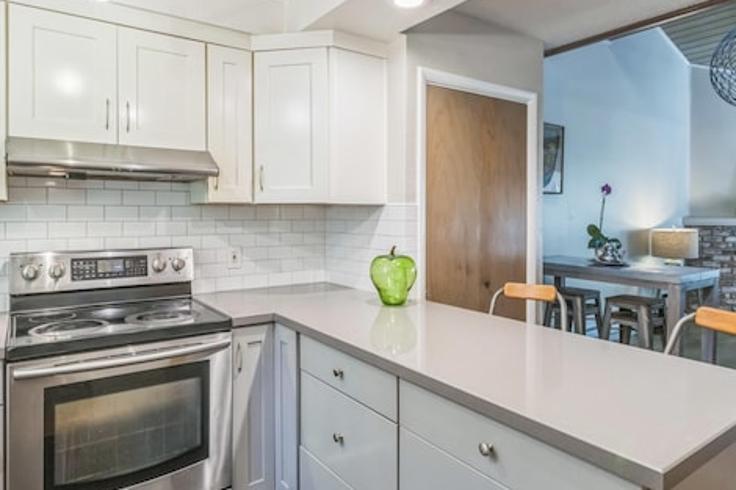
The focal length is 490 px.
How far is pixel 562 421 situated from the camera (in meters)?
1.00

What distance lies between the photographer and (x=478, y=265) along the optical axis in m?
2.80

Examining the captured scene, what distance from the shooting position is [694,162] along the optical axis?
691 centimetres

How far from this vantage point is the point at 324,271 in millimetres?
2972

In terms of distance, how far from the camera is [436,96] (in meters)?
2.57

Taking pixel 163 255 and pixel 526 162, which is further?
pixel 526 162

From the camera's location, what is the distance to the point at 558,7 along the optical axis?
263 cm

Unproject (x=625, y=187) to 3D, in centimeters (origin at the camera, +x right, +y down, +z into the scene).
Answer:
(286, -65, 559)

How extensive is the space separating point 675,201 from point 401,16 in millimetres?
5817

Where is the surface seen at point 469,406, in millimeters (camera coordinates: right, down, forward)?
(234, 376, 1175)

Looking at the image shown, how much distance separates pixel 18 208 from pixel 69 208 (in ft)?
0.64

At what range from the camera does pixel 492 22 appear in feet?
9.19

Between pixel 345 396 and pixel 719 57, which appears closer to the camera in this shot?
pixel 345 396

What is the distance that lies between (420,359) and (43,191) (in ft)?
5.88

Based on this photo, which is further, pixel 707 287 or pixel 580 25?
pixel 707 287

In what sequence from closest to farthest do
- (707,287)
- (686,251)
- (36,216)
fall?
(36,216) → (707,287) → (686,251)

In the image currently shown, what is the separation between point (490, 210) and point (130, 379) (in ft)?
6.68

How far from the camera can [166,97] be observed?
2.11 meters

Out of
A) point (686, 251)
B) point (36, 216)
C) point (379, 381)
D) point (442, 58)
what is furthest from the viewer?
point (686, 251)

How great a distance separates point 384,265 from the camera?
7.21 ft

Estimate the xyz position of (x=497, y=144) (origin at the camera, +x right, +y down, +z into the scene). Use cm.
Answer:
(74, -59, 286)

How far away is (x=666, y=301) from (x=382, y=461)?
2.97m

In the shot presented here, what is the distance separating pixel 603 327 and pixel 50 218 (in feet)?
11.9
